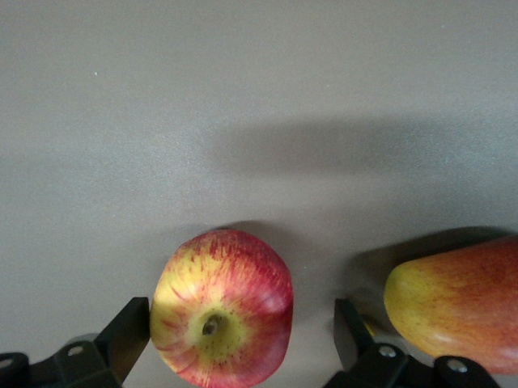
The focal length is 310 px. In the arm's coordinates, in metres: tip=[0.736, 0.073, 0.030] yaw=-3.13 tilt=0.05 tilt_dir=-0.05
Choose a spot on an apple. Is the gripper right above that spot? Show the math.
Apple: pixel (223, 306)
Going straight down, the gripper lands at: (241, 315)
Offset right in the picture ~ -0.005 m
Offset up in the picture ~ 0.017 m
Picture right, in the arm's axes = (cos(yaw), sin(yaw)) = (cos(-3.13), sin(-3.13)) = (-1.000, -0.012)
Picture up, in the arm's axes = (-sin(yaw), cos(yaw)) = (0.012, -1.000)
Move = offset right * picture right + offset up * picture up = -0.005 * (-1.000, -0.012) + 0.017 * (0.012, -1.000) = (0.005, -0.017) m
Goal = tip + move = (0.736, 0.073) + (0.005, -0.017) = (0.741, 0.056) m
Length of the move = sqrt(0.005**2 + (-0.017)**2) = 0.018 m
Lined up (within 0.02 m)? 0.018 < 0.02, so yes
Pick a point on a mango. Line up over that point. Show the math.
Mango: pixel (458, 301)
Going straight down, the gripper lands at: (241, 315)
Offset right in the picture ~ 0.102 m
Offset up in the picture ~ 0.013 m
Picture right, in the arm's axes = (cos(yaw), sin(yaw)) = (cos(-3.13), sin(-3.13)) = (-1.000, -0.012)
Picture up, in the arm's axes = (-sin(yaw), cos(yaw)) = (0.012, -1.000)
Move = offset right * picture right + offset up * picture up = 0.102 * (-1.000, -0.012) + 0.013 * (0.012, -1.000) = (-0.102, -0.014) m
Goal = tip + move = (0.736, 0.073) + (-0.102, -0.014) = (0.634, 0.059) m
Length of the move = sqrt((-0.102)**2 + (-0.014)**2) = 0.103 m
Lined up before the move (within 0.02 m)? 0.103 >= 0.02, so no
